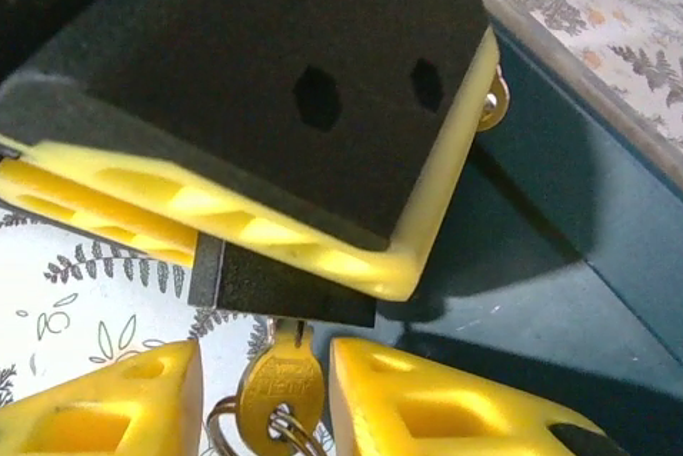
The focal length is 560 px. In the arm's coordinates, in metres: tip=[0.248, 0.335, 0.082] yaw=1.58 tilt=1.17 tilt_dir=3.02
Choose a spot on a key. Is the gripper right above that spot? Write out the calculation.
Key: pixel (277, 382)
Spot straight below the gripper: (267, 368)
Error right in the picture ≈ 0.001 m
Error up in the picture ≈ -0.003 m
Picture right, in the arm's axes = (cos(yaw), sin(yaw)) = (cos(1.58), sin(1.58)) = (-0.009, 1.000)
Picture up, in the arm's axes = (-sin(yaw), cos(yaw)) = (-1.000, -0.009)
Move = error right × picture right + error up × picture up = 0.001 × (-0.009, 1.000) + (-0.003) × (-1.000, -0.009) = (0.003, 0.001) m
New position = tip + move = (0.248, 0.335) + (0.003, 0.001) = (0.251, 0.336) m
Distance to move = √(0.003² + 0.001²) = 0.003 m
Lined up (within 0.02 m)? 0.003 < 0.02, so yes
